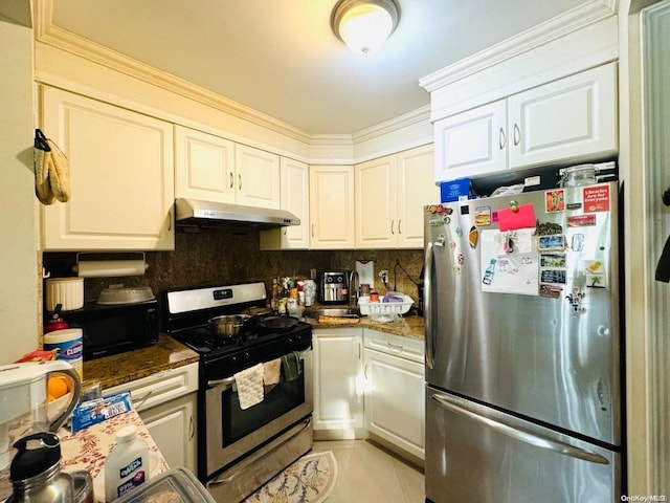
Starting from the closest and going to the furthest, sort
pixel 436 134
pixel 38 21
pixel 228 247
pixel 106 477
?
pixel 106 477
pixel 38 21
pixel 436 134
pixel 228 247

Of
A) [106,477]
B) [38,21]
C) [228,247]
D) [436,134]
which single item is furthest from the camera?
[228,247]

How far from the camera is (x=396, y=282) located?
2543mm

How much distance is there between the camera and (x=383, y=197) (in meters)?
2.31

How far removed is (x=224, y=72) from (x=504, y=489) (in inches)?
99.4

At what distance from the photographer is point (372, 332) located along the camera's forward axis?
6.72 feet

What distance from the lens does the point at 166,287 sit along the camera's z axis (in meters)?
1.97

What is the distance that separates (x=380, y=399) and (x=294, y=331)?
78cm

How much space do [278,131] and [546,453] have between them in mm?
2469

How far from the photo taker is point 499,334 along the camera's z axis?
1.30 meters

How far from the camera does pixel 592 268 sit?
108 centimetres

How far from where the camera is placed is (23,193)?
2.86 feet

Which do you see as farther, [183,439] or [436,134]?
[436,134]

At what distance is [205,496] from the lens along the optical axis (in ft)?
1.95

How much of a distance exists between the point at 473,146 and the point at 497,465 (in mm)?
1591

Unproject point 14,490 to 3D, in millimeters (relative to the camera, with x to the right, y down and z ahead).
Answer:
(-499, 372, 444)

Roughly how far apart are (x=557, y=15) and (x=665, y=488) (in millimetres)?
1812

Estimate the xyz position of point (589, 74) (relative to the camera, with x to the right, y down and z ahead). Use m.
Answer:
(1.11, -0.77, 1.25)

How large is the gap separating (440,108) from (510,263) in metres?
1.02

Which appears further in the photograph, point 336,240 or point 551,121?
point 336,240

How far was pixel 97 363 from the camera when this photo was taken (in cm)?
139

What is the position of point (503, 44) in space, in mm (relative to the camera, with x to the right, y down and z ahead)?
(829, -1021, 1408)

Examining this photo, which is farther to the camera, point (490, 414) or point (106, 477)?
point (490, 414)
